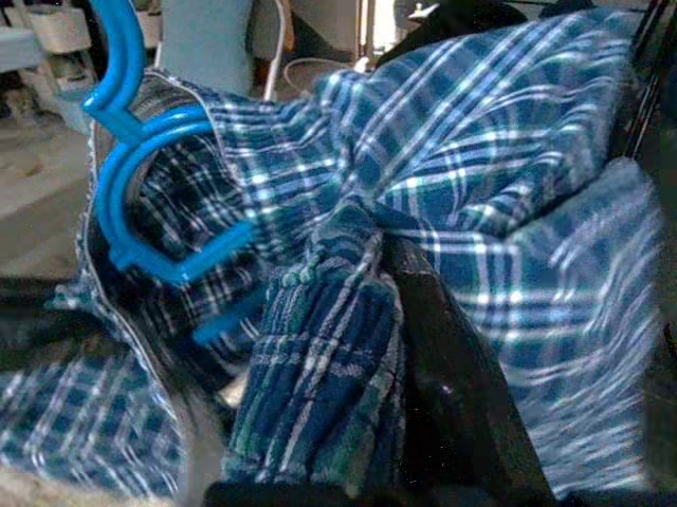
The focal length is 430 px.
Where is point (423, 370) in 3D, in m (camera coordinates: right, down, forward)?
(0.012, 0.017, 0.060)

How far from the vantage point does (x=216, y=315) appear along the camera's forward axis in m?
0.164

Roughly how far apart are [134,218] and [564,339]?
137 millimetres

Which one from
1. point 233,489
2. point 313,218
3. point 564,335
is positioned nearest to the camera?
point 233,489

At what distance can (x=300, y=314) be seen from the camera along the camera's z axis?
0.066 meters

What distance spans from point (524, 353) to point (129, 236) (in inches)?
4.89

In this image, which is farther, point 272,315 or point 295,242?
point 295,242

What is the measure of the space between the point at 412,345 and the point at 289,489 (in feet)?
0.085

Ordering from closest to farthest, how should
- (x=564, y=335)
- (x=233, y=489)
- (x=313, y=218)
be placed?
(x=233, y=489) → (x=564, y=335) → (x=313, y=218)

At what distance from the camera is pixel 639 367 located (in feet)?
0.401

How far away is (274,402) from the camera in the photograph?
2.42 inches

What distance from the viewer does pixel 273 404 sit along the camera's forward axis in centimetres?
6.1

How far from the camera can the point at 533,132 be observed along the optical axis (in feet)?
0.368

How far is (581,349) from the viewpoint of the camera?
100 mm

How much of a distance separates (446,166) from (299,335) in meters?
0.066

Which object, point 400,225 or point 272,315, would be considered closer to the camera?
point 272,315

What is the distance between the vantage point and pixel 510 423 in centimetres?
6.0

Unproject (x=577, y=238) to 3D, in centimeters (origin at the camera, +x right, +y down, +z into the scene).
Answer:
(5.5, -0.2, 9.9)

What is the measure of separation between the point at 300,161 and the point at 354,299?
68mm

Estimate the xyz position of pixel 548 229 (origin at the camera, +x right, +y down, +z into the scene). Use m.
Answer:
(0.048, -0.004, 0.099)

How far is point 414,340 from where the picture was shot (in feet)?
0.208

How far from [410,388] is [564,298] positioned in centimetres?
5.5

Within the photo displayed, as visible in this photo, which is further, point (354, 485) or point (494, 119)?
point (494, 119)
